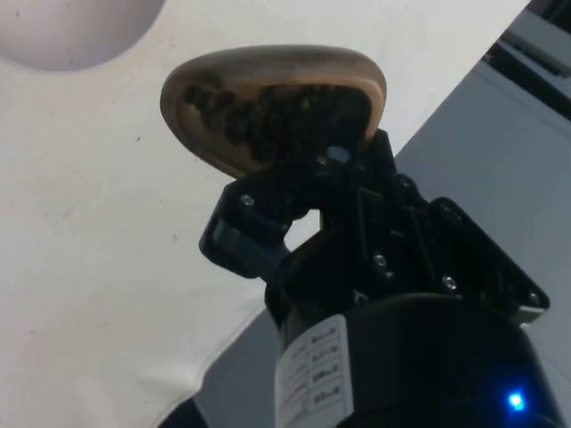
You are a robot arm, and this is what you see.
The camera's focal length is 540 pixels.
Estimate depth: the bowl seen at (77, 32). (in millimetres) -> Roughly 338 millimetres
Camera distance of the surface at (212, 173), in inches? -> Roughly 21.4 inches
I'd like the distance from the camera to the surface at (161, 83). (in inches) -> Roughly 17.1 inches
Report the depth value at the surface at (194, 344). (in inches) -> Roughly 30.6 inches
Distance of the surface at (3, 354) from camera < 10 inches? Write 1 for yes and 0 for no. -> 0
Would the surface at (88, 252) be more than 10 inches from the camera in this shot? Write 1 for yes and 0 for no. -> 1
